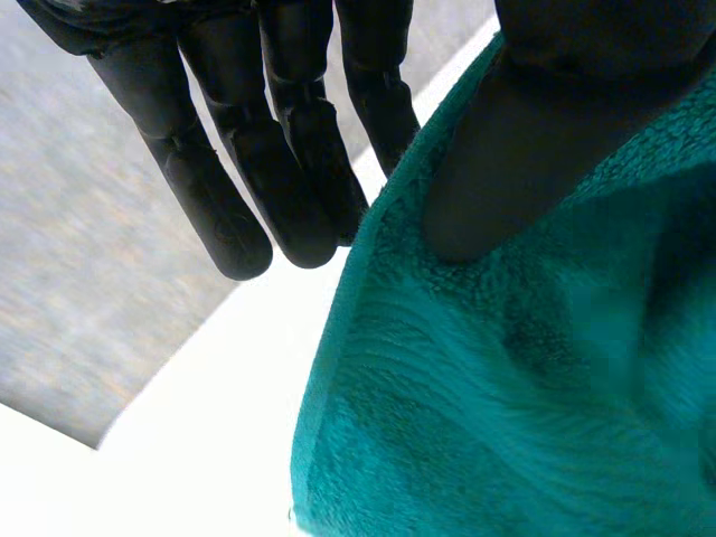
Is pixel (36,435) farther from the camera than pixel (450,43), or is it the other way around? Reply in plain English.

Of pixel (36,435) and pixel (450,43), the one farther from the camera is pixel (450,43).

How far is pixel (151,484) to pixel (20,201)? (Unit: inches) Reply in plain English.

The estimated distance from pixel (20,201) to pixel (151,484) is 15.5 in.

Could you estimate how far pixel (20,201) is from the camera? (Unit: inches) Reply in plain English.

From the viewpoint of this photo, pixel (20,201) is 21.9 in away.

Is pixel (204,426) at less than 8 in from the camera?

no

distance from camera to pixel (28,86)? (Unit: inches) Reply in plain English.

Along the camera's viewing axis, pixel (28,86) is 21.0 in out.

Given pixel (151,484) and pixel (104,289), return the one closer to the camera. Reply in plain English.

From the camera's viewpoint, the closer of pixel (151,484) and pixel (104,289) is pixel (151,484).

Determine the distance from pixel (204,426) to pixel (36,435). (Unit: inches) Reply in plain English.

The vector from pixel (204,426) to pixel (36,435) has a length of 12.2 in.

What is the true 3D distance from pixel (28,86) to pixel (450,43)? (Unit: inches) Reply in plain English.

Pixel (28,86) and pixel (450,43) are 24.3 in apart.

